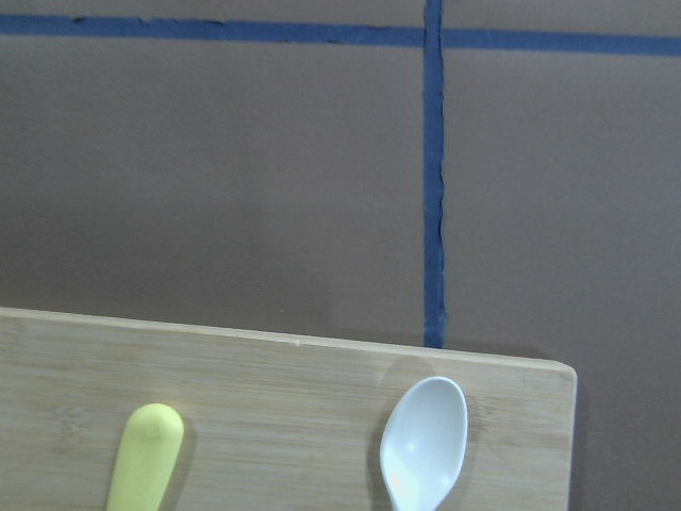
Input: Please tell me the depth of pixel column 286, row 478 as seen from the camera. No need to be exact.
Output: 20 cm
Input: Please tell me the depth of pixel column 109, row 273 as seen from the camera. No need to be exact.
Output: 22 cm
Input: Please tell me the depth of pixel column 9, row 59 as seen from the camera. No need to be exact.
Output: 22 cm
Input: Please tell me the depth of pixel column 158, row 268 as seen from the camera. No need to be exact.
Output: 22 cm
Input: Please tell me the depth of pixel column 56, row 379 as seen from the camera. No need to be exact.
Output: 20 cm
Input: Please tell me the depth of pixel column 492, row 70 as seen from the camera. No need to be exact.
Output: 23 cm
